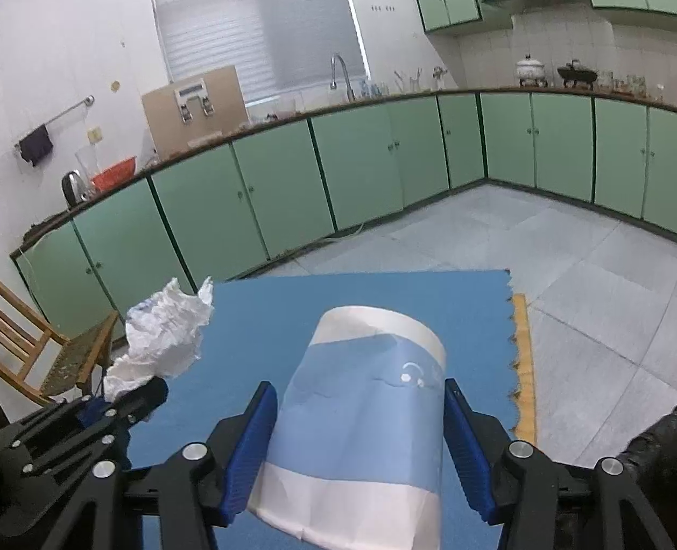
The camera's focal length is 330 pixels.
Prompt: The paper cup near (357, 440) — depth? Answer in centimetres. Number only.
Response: 8.7

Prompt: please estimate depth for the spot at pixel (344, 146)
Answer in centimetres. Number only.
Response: 179.7

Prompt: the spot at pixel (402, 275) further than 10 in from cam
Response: Yes

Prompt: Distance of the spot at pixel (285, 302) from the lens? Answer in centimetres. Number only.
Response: 50.6

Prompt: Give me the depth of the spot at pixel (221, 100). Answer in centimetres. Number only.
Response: 159.6

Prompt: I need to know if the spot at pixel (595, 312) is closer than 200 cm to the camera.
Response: Yes

